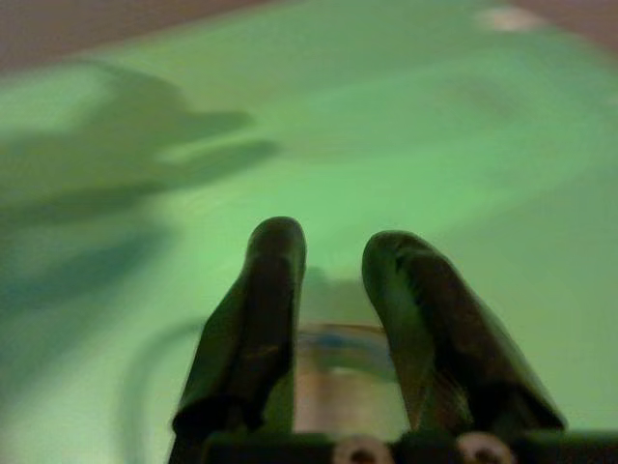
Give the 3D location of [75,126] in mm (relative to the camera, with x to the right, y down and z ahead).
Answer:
(-123, -53, 206)

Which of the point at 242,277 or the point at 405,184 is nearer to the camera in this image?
the point at 242,277

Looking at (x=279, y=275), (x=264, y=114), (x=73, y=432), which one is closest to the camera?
(x=279, y=275)

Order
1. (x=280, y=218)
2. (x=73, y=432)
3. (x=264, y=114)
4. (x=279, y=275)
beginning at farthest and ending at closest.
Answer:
1. (x=264, y=114)
2. (x=73, y=432)
3. (x=280, y=218)
4. (x=279, y=275)

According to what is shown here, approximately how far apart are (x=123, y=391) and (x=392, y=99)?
201 millimetres

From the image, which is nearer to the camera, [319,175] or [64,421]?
[64,421]

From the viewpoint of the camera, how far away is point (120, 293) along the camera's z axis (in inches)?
5.99

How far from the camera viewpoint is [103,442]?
122 millimetres

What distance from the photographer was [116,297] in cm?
15.1

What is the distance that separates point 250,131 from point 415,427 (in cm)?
17.1

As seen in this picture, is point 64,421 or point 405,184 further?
point 405,184

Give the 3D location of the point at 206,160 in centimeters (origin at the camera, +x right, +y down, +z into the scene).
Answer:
(-5.2, -3.3, 19.7)

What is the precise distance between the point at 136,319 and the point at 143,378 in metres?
0.022

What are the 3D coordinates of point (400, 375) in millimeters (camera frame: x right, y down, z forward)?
(19, 31, 81)

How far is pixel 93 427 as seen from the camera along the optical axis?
12.4cm

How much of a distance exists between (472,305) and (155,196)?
0.506 ft

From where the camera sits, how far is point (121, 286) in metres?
0.154

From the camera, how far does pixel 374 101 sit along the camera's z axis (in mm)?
231

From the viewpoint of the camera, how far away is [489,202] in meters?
0.196

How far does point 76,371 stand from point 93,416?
0.055ft

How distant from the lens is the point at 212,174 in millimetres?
192

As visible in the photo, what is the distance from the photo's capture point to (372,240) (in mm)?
101
